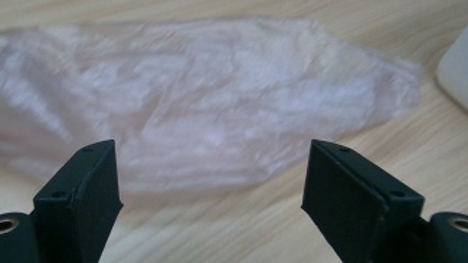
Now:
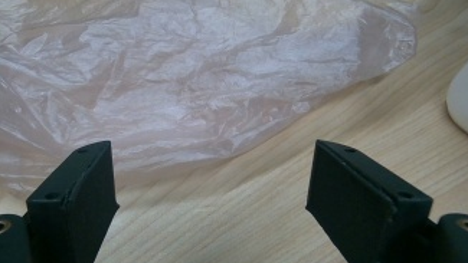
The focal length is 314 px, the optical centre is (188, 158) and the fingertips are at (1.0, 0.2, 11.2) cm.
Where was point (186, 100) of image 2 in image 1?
[223, 130]
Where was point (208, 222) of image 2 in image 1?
[243, 236]
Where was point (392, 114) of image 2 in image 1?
[396, 152]
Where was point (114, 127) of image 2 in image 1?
[160, 149]
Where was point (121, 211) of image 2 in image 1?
[167, 225]
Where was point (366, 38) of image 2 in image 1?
[379, 87]
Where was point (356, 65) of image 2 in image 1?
[371, 109]
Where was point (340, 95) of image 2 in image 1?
[355, 134]
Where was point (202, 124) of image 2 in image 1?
[237, 151]
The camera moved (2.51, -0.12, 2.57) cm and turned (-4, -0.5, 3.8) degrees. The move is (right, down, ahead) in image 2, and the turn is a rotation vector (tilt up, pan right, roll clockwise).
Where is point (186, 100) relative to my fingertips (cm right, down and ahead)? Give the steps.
Match in image 1: (223, 130)
Lens distortion: small
With the camera's turn undone = (223, 130) rotated by (4, 0.5, -3.8) degrees = (223, 105)
Parallax in x = 223 - 186 = 37 px
Pixels from centre = 223 - 188 = 35 px
Depth = (focal length · move right - pixels from centre · move ahead) / parallax = (314 · 2.51 - 35 · 2.57) / 37 = (788.14 - 89.95) / 37 = 698.19 / 37 = 18.9 cm
Right of the camera = (x - centre x) · depth / focal length = (186 - 188) · 18.9 / 314 = -0.1 cm
Down from the camera = (y - centre y) · depth / focal length = (100 - 158) · 18.9 / 314 = -3.5 cm
Offset = (right, down, depth) - fingertips = (-0.1, -3.5, 18.9) - (1.0, 0.2, 11.2) = (-1.1, -3.7, 7.7) cm
Between the fingers? no
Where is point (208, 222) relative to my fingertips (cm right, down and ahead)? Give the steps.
Match in image 1: (243, 236)
Lens distortion: small
With the camera's turn undone = (243, 236) rotated by (4, 0.5, -3.8) degrees = (249, 209)
Parallax in x = 249 - 208 = 41 px
Pixels from centre = 249 - 188 = 61 px
Depth = (focal length · move right - pixels from centre · move ahead) / parallax = (314 · 2.51 - 61 · 2.57) / 41 = (788.14 - 156.77) / 41 = 631.37 / 41 = 15.4 cm
Right of the camera = (x - centre x) · depth / focal length = (208 - 188) · 15.4 / 314 = 1.0 cm
Down from the camera = (y - centre y) · depth / focal length = (222 - 158) · 15.4 / 314 = 3.1 cm
Offset = (right, down, depth) - fingertips = (1.0, 3.1, 15.4) - (1.0, 0.2, 11.2) = (0.0, 2.9, 4.2) cm
Between the fingers? no
